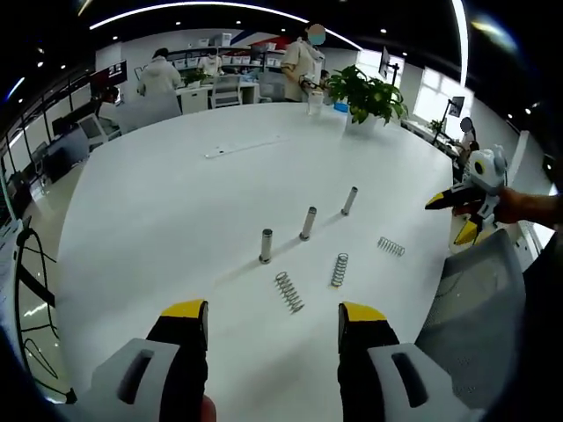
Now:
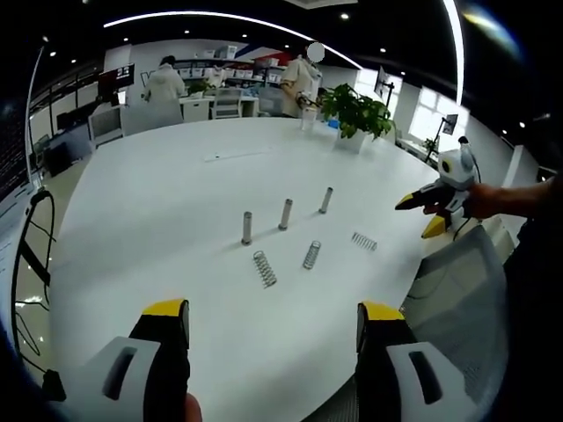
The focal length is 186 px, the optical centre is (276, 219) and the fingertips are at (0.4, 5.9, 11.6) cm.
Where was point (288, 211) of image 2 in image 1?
[312, 221]
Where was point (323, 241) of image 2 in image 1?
[350, 252]
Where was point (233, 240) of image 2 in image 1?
[250, 257]
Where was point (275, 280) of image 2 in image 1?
[302, 304]
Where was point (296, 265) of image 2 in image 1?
[322, 283]
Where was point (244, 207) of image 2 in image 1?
[257, 212]
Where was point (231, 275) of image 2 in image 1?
[252, 302]
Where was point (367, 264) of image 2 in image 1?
[395, 272]
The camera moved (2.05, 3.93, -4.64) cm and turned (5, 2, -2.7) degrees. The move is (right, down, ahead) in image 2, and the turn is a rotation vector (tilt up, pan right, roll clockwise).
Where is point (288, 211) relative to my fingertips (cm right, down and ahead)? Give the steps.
Same point in image 1: (312, 221)
Lens distortion: small
Without the rotation = (312, 221) rotated by (-5, -2, 2.7) degrees = (305, 239)
Shift in y = 239 - 211 = 28 px
Pixels from centre = 239 - 219 = 20 px
Depth = (focal length * move down - pixels from centre * move ahead) / shift = (186 * 3.93 - 20 * (-4.64)) / 28 = (730.98 - (-92.8)) / 28 = 823.78 / 28 = 29.4 cm
Right of the camera = (x - centre x) * depth / focal length = (288 - 276) * 29.4 / 186 = 1.9 cm
Down from the camera = (y - centre y) * depth / focal length = (211 - 219) * 29.4 / 186 = -1.3 cm
From the fingertips = (right, down, depth) - fingertips = (1.9, -1.3, 29.4) - (0.4, 5.9, 11.6) = (1.5, -7.2, 17.8) cm
Between the fingers? no
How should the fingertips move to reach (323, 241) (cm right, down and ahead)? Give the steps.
Same point in image 1: (350, 252)
Lens distortion: small
Without the rotation = (350, 252) rotated by (-5, -2, 2.7) degrees = (342, 272)
Shift in y = 272 - 241 = 31 px
Pixels from centre = 272 - 219 = 53 px
Depth = (focal length * move down - pixels from centre * move ahead) / shift = (186 * 3.93 - 53 * (-4.64)) / 31 = (730.98 - (-245.92)) / 31 = 976.9 / 31 = 31.5 cm
Right of the camera ~ 8.1 cm
Down from the camera ~ 3.9 cm
From the fingertips = (right, down, depth) - fingertips = (8.1, 3.9, 31.5) - (0.4, 5.9, 11.6) = (7.7, -2.0, 19.9) cm
Between the fingers? no
